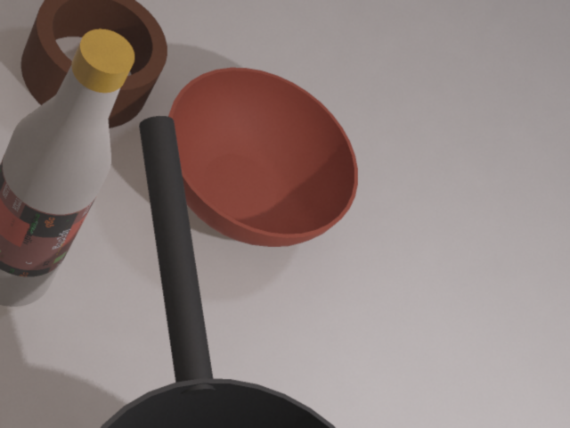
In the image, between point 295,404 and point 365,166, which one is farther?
point 365,166

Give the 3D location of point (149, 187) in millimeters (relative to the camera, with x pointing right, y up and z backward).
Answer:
(-83, 16, -763)

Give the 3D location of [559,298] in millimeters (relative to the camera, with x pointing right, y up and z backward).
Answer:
(226, -69, -1033)

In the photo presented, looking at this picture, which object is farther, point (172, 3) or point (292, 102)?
point (172, 3)

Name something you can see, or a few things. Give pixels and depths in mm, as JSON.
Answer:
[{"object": "bowl", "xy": [262, 158], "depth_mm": 978}]

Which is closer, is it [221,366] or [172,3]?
[221,366]

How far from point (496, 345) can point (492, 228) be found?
0.371 ft

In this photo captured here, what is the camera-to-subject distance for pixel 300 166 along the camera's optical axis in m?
0.977

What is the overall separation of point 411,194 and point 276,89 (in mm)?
148

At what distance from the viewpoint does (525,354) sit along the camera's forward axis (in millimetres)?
985

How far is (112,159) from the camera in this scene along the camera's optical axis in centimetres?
92.5

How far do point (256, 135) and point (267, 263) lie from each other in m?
0.110

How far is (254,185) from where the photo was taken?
3.152ft

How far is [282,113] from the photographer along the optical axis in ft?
3.210

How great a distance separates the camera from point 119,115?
0.930m

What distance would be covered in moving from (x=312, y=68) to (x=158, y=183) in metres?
0.337

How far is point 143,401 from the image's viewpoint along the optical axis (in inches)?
27.53

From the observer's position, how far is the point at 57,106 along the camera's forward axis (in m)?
0.695
